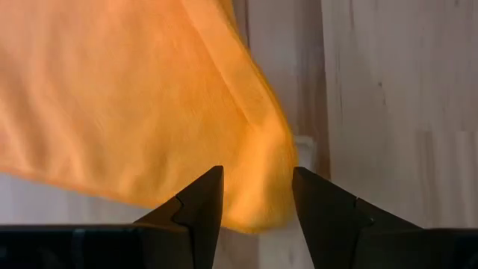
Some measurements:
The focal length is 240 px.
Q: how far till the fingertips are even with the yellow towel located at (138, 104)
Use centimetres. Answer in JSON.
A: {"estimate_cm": 6.1}
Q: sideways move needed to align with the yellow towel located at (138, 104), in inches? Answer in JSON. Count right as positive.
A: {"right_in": -3.1}
